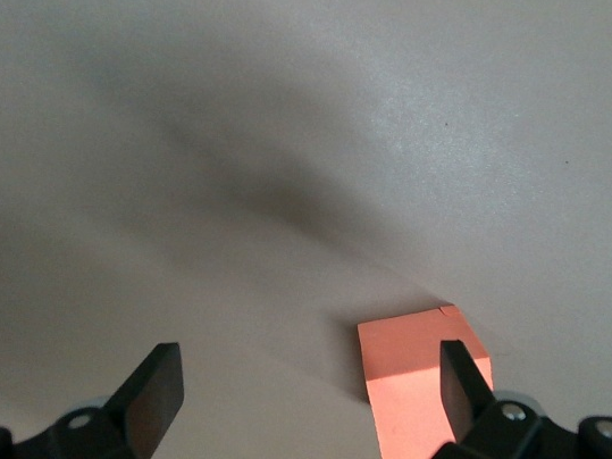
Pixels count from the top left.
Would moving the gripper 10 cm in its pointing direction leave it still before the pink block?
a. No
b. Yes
a.
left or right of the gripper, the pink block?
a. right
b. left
a.
